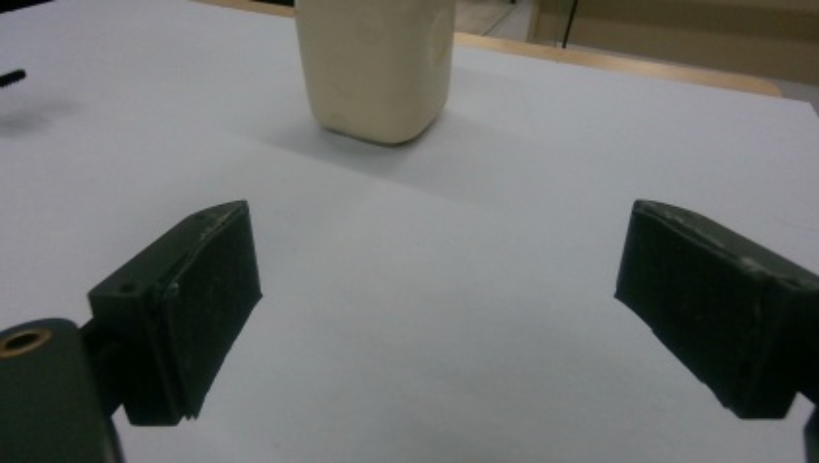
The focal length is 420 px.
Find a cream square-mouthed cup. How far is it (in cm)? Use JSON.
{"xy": [377, 68], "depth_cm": 23.8}
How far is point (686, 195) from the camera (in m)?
0.240
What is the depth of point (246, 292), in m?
0.088
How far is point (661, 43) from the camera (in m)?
1.311
